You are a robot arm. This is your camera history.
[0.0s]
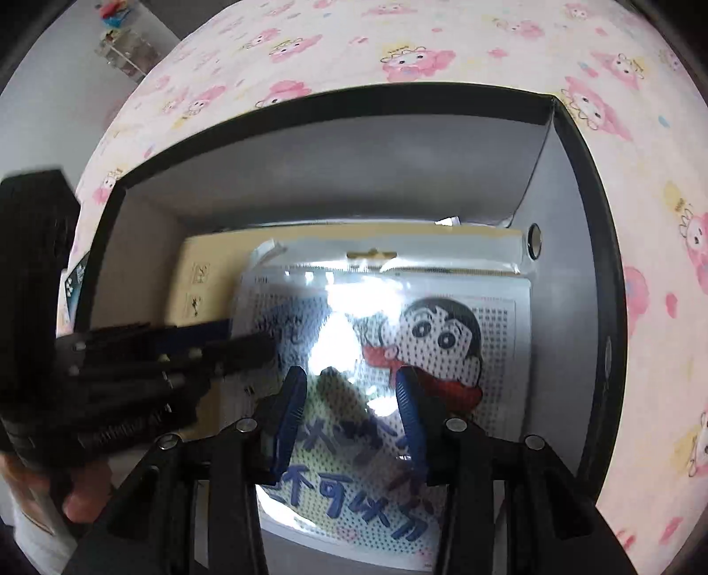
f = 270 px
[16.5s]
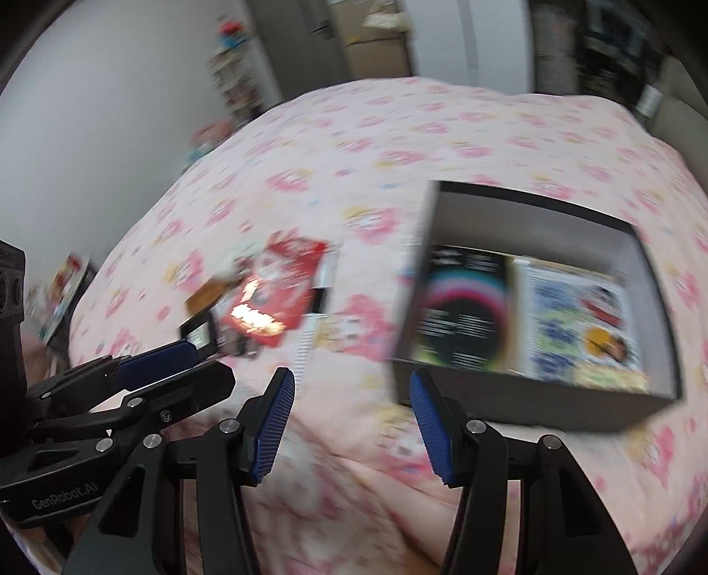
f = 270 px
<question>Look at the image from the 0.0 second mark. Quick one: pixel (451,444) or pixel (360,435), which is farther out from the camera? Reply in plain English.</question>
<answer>Pixel (360,435) sits farther back.</answer>
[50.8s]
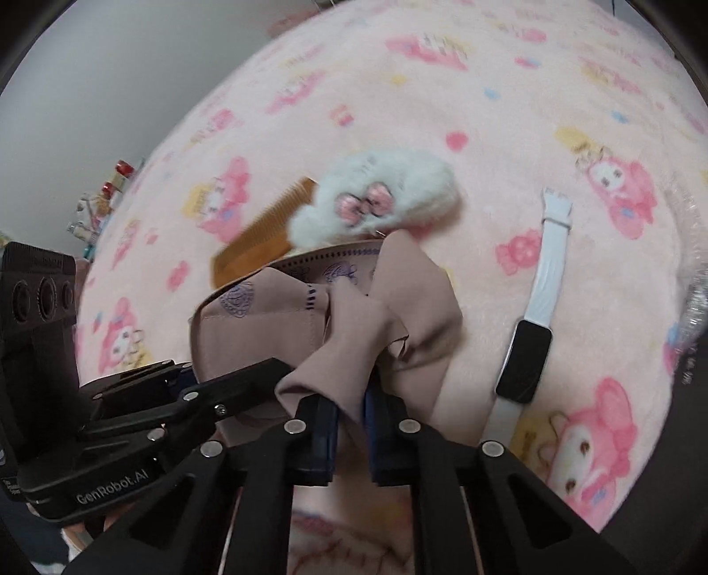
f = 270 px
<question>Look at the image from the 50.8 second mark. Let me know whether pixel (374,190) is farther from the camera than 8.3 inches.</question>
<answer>No</answer>
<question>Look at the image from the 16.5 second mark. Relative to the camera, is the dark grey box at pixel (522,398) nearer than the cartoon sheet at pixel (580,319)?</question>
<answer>Yes</answer>
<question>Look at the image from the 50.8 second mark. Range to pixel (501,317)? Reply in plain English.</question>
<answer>Approximately 4.8 inches.</answer>
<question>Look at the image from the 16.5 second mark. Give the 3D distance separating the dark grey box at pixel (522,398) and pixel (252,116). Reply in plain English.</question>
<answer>Estimated: 102.9 inches.</answer>
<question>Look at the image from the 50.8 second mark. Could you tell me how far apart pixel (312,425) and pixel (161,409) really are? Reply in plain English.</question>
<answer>Roughly 2.3 inches in a straight line.</answer>
